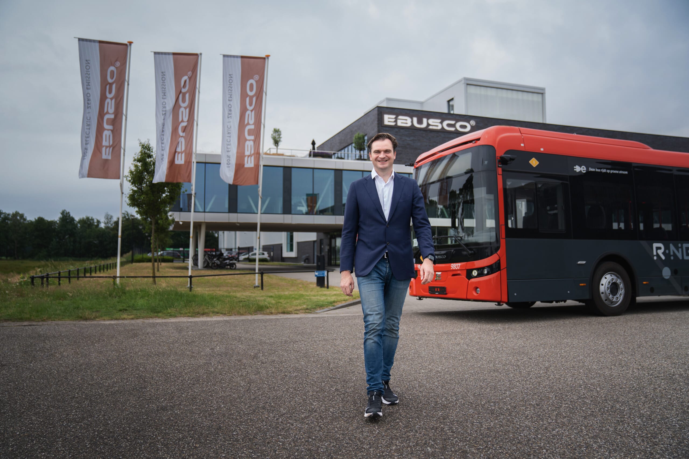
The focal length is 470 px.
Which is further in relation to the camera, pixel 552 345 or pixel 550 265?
pixel 550 265

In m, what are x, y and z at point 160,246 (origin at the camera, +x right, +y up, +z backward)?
(-15.12, -1.37, -38.19)

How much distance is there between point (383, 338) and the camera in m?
3.65

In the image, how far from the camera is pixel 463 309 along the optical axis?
1041 centimetres

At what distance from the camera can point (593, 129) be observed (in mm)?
46969

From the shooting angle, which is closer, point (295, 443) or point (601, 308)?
point (295, 443)

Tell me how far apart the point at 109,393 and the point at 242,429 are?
152 cm

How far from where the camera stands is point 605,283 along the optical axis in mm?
8656

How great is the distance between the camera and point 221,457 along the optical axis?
261 cm

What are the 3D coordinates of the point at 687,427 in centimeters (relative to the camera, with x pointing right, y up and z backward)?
(224, -129, -304)

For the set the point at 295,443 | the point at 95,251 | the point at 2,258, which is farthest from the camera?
the point at 95,251

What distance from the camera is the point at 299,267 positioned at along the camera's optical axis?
124 feet

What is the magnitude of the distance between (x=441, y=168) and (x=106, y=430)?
726 cm

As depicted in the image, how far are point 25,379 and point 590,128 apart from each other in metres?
51.9

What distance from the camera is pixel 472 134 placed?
843 centimetres

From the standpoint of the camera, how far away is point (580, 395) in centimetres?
375

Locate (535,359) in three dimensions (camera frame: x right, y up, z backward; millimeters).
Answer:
(2073, -1413, -5035)

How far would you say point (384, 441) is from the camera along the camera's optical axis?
111 inches

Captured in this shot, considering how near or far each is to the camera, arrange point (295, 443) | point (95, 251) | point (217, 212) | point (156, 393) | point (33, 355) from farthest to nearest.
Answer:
point (95, 251), point (217, 212), point (33, 355), point (156, 393), point (295, 443)

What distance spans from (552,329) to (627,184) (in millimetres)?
3962

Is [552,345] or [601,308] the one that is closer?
[552,345]

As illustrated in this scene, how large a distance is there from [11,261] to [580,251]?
53.4 feet

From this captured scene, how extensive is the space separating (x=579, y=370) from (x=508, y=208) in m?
3.84
